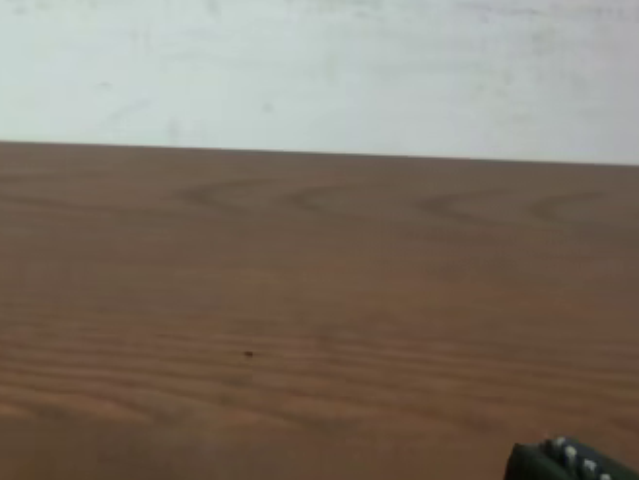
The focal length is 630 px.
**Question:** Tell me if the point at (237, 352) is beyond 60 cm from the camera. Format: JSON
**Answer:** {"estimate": false}

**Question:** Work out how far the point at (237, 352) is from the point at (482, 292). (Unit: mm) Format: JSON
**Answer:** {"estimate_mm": 181}

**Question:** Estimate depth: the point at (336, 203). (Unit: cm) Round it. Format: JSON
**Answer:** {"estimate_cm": 54}

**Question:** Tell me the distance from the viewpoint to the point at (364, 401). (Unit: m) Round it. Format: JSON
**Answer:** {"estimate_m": 0.34}

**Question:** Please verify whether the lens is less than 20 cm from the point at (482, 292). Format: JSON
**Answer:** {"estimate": false}

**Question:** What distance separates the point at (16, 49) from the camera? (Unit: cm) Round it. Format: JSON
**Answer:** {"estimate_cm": 54}

